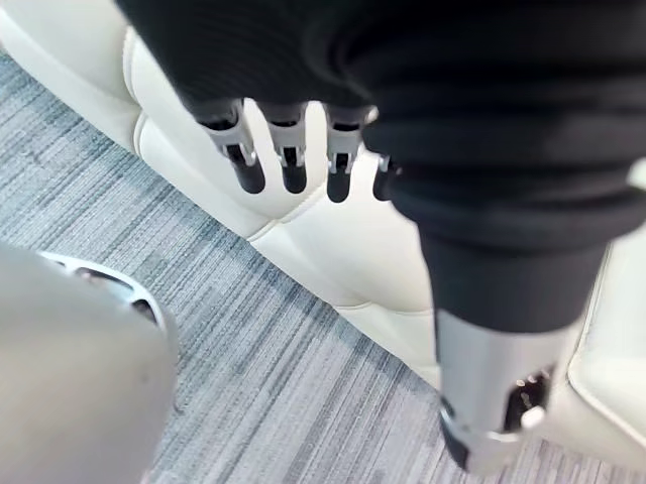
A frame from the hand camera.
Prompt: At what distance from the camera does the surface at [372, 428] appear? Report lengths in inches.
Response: 26.2

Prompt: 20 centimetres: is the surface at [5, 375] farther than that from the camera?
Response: no

